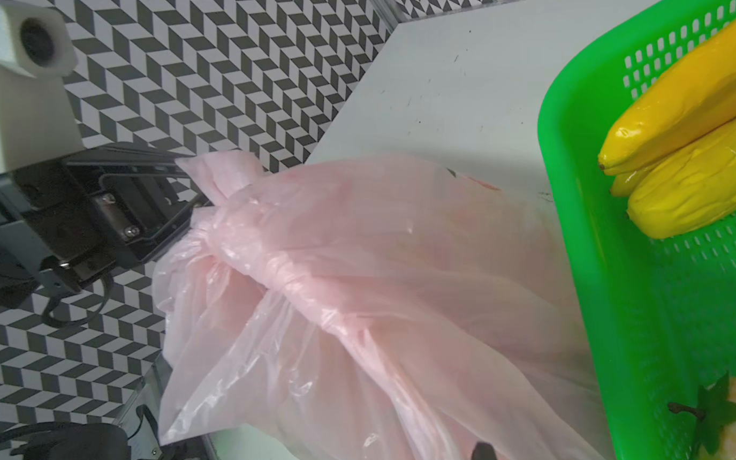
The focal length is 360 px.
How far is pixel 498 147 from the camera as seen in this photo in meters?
0.40

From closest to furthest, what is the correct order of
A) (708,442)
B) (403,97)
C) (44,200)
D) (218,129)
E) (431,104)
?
(708,442)
(44,200)
(431,104)
(403,97)
(218,129)

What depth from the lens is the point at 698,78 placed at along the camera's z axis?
163 millimetres

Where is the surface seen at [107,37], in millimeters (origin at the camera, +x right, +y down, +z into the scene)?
(-342, -243, 633)

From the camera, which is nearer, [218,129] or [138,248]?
[138,248]

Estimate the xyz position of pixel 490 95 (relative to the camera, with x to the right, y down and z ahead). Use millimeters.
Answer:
(162, -165, 460)

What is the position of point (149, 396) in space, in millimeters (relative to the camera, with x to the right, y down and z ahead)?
(-350, 265, 687)

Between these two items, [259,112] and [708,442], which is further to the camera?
[259,112]

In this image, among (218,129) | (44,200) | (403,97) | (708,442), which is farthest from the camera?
(218,129)

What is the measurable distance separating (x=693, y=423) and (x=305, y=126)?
2.479ft

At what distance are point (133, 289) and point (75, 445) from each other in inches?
12.98

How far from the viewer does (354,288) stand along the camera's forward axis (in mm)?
136

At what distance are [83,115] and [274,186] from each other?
57.6cm

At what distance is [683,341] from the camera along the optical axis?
0.18 meters

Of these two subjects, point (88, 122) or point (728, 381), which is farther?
point (88, 122)

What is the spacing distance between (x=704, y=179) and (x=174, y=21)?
28.69 inches

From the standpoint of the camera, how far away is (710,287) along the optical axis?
0.602ft

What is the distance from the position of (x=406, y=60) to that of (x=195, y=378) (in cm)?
62.5

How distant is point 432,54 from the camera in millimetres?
622

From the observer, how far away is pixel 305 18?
2.475ft

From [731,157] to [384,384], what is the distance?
23.2 centimetres

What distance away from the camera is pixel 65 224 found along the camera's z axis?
0.865ft

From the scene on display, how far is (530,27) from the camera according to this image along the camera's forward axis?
1.563 ft
